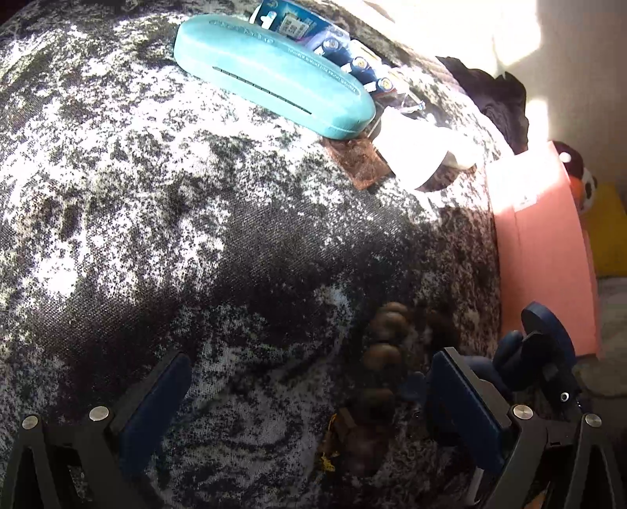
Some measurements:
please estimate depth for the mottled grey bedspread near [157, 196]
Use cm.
13.2
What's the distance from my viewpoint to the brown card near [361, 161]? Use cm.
20.2
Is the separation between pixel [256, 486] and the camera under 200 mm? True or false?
True
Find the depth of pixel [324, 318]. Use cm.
17.0
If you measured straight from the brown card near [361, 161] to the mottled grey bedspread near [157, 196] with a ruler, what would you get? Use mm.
143
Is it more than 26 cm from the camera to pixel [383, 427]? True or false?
False
